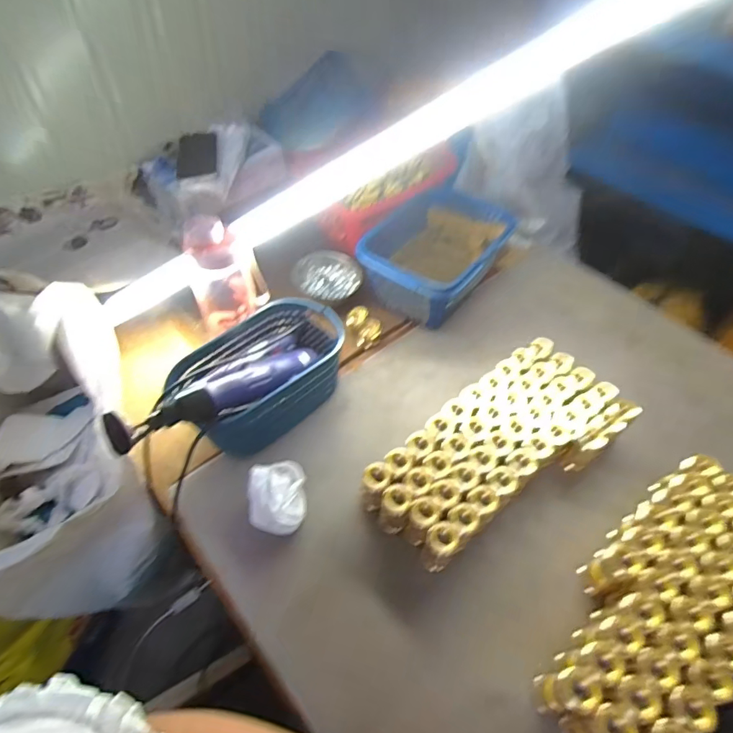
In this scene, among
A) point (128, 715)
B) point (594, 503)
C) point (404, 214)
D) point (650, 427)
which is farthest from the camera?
point (404, 214)

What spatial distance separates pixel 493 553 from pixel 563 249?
3.111 feet

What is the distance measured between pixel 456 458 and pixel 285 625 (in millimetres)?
254

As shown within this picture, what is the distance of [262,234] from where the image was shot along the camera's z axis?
0.592 meters

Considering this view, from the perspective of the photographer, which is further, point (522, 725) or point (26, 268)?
point (26, 268)

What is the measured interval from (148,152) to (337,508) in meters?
0.671

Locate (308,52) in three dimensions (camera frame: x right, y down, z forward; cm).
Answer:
(-10.8, -58.8, 84.2)

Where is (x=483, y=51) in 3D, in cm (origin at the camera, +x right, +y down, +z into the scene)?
(27.5, -74.5, 107.1)

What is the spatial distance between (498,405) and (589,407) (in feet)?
0.377

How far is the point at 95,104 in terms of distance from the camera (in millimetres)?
674

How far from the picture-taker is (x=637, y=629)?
414mm

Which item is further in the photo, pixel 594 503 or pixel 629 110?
pixel 629 110

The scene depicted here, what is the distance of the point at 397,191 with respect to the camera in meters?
0.789

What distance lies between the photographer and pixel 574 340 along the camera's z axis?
0.734 meters

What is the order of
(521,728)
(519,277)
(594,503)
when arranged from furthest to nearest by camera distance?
(519,277) > (594,503) > (521,728)

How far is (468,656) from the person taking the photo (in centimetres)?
46.2

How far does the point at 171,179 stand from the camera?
0.746m

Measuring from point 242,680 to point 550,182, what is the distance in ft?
4.146

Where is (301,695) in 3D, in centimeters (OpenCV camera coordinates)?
(-5.9, 30.1, 41.2)

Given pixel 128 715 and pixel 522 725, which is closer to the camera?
pixel 128 715

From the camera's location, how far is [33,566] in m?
0.447

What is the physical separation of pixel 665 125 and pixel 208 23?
1046 millimetres

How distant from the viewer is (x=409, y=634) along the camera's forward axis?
1.531 ft
